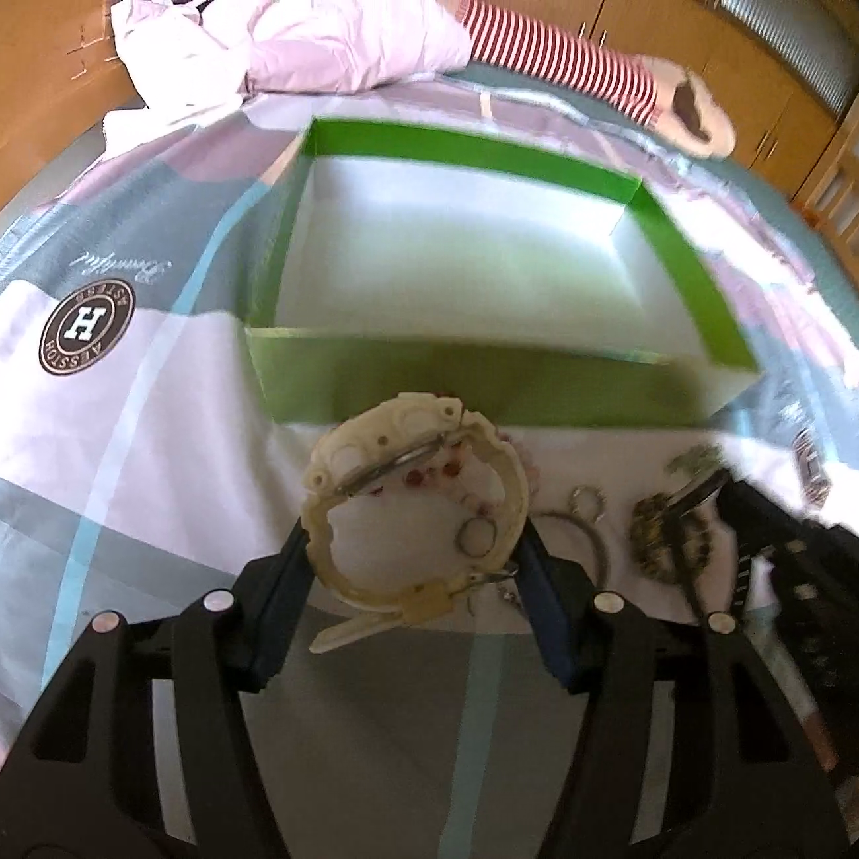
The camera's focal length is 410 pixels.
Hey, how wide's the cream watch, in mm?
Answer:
Around 59 mm, I'd say.
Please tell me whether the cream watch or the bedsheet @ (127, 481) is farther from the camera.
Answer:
It would be the bedsheet.
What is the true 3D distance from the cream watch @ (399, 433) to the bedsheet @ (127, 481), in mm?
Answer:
Around 154 mm, point to point.
